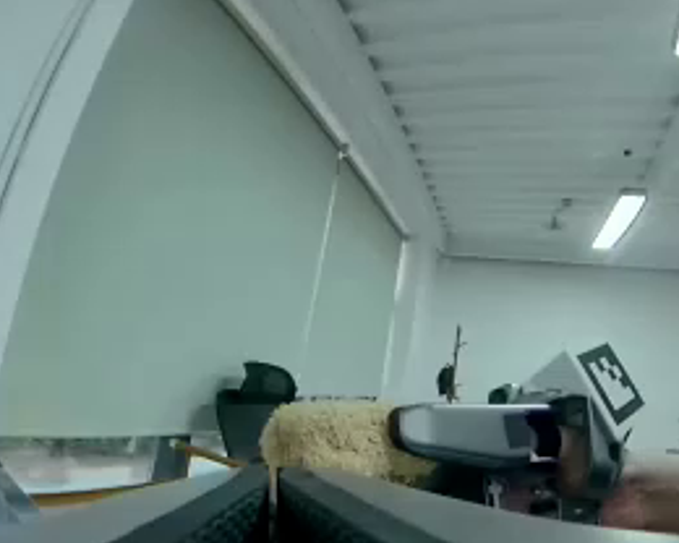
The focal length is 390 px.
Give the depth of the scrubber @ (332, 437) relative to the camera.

Roughly 18.4 centimetres

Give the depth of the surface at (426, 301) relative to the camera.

Roughly 442.6 centimetres

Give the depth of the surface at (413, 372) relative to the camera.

Roughly 404.8 centimetres

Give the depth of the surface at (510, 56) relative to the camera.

Roughly 218.1 centimetres

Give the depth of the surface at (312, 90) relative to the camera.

Roughly 229.7 centimetres

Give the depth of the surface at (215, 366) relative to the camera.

Roughly 163.7 centimetres

